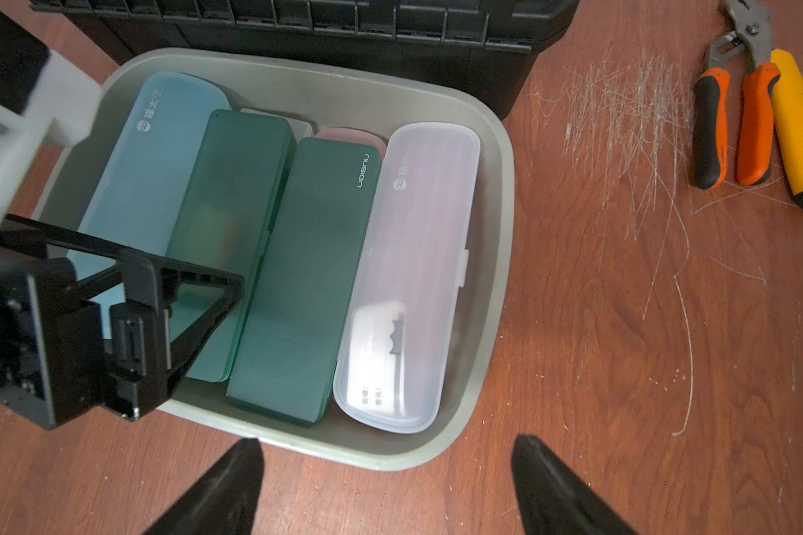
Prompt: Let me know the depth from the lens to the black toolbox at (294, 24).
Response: Roughly 21.7 centimetres.

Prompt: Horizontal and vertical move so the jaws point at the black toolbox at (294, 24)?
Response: Left 6.9 centimetres / up 13.7 centimetres.

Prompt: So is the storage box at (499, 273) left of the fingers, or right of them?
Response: Right.

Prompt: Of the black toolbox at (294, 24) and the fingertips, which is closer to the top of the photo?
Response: The black toolbox at (294, 24).

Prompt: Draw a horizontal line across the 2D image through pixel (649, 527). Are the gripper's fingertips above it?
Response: Yes.

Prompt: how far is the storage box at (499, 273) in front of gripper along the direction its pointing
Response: Roughly 12.6 centimetres.

